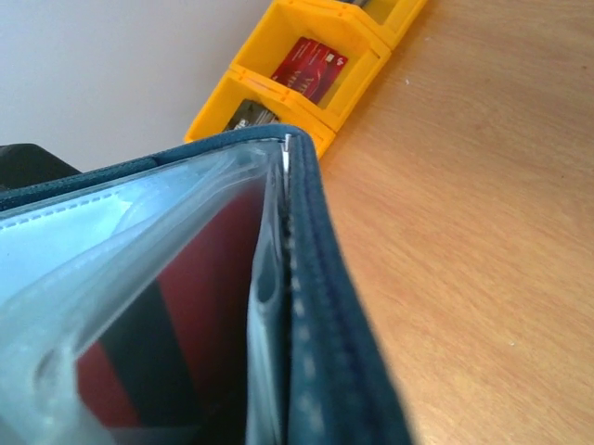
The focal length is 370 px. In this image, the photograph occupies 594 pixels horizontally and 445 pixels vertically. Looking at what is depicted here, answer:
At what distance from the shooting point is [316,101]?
19.91 inches

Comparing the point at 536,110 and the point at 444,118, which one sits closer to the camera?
the point at 536,110

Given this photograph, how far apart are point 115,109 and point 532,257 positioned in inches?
21.04

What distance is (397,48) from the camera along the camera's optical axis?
472 mm

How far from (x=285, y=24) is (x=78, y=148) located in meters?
0.338

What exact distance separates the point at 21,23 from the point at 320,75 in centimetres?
35.4

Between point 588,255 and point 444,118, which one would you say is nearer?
point 588,255

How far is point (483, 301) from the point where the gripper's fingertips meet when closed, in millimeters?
318

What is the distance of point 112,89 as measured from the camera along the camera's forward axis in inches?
19.18

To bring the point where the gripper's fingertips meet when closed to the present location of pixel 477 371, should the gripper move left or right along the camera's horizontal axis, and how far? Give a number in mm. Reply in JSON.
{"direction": "right", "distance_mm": 171}

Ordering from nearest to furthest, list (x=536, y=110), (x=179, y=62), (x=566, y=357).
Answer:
1. (x=566, y=357)
2. (x=536, y=110)
3. (x=179, y=62)

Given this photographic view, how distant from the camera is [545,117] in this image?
36.8cm

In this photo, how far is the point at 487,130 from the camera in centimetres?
39.1

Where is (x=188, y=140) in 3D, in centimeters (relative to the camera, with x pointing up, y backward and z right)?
(11.3, -51.7, -14.9)

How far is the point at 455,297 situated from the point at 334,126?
0.785 feet

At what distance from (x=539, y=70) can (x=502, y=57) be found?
4.2 cm

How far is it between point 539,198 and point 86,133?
55.0 centimetres

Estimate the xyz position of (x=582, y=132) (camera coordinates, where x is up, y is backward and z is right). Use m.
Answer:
(0.085, -0.349, 0.278)

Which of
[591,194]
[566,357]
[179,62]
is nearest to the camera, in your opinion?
[566,357]

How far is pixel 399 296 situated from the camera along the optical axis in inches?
15.37

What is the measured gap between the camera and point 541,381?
31.4 centimetres

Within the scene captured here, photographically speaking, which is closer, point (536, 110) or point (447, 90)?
point (536, 110)

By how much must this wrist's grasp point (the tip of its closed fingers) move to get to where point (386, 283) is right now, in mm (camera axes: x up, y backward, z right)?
(-36, -305, 101)

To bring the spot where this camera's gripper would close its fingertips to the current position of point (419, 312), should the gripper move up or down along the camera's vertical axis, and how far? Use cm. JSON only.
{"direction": "down", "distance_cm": 6.3}

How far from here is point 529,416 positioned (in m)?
0.311

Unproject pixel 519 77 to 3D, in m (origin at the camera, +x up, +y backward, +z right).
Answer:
(0.154, -0.390, 0.243)

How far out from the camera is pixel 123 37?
1.520 feet
